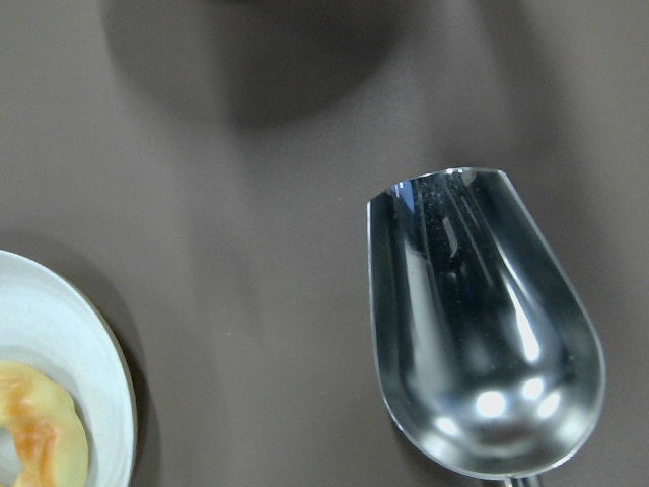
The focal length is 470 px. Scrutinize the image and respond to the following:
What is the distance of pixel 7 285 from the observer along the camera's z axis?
29.1 centimetres

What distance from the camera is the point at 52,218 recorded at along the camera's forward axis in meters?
0.293

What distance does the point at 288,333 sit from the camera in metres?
0.269

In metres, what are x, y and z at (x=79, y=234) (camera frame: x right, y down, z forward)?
(-0.152, -0.004, 0.290)

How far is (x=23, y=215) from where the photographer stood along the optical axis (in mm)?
295

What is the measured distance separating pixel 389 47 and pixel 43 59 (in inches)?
8.70

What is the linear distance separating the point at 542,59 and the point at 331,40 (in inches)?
4.73

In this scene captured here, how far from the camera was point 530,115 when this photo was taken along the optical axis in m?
0.261

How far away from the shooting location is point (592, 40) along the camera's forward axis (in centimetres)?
26.0

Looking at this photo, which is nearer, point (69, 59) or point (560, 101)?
point (560, 101)

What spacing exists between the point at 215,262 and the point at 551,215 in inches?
7.53

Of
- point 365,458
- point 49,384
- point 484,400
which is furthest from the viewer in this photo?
point 49,384

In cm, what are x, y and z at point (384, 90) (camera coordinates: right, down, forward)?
(3.4, -8.8, 27.2)

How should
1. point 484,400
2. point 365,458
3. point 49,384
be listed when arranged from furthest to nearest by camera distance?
point 49,384 → point 365,458 → point 484,400

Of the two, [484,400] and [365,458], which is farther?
[365,458]

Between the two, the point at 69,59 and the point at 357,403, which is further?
the point at 69,59

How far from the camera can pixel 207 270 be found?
10.92 inches

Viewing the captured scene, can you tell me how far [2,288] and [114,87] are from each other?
14.3cm

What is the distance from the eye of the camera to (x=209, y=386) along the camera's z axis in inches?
10.74

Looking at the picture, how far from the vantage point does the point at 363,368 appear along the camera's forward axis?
0.262 m

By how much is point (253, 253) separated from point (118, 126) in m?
0.118

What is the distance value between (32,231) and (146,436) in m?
0.145

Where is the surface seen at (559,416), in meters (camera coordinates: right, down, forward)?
(0.106, 0.079, 0.212)
